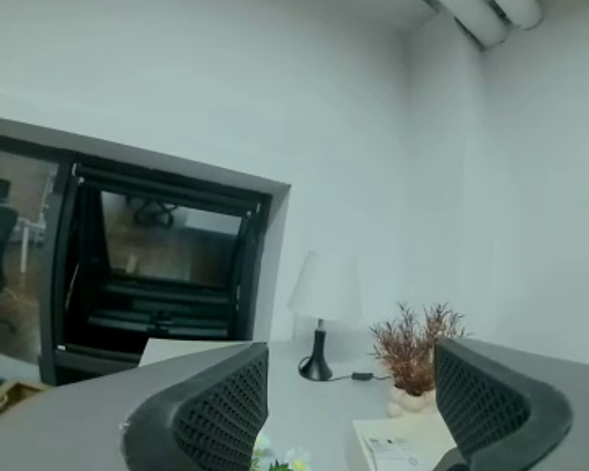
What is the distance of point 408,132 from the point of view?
1150 mm

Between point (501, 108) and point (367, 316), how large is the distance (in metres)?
1.199

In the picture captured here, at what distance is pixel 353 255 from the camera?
106.0cm

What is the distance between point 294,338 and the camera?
3.100ft

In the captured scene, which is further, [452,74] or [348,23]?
[348,23]

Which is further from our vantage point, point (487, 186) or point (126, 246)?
point (126, 246)

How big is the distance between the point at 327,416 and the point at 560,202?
3.484 feet

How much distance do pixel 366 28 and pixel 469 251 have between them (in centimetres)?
132.0

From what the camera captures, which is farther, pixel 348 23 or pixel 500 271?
pixel 348 23

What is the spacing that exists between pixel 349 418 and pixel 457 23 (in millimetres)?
1736

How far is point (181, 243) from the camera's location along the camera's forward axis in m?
1.164

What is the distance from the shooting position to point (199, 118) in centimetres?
84.7

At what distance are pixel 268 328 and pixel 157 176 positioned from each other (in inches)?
30.66

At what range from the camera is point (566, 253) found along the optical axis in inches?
22.39

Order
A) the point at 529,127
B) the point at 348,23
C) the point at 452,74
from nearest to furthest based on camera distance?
the point at 529,127 → the point at 452,74 → the point at 348,23

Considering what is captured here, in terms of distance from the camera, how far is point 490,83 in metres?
0.860

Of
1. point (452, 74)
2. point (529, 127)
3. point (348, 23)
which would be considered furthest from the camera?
point (348, 23)

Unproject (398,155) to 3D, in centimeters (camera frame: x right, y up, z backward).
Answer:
(52.5, 40.9, -113.6)

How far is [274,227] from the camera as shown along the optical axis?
1045mm

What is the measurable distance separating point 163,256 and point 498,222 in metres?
1.540

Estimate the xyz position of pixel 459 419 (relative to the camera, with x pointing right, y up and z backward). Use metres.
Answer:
(0.065, -0.081, -0.077)

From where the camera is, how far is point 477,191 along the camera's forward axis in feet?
2.731

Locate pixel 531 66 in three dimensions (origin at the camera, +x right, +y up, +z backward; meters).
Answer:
(1.052, 0.777, -0.648)
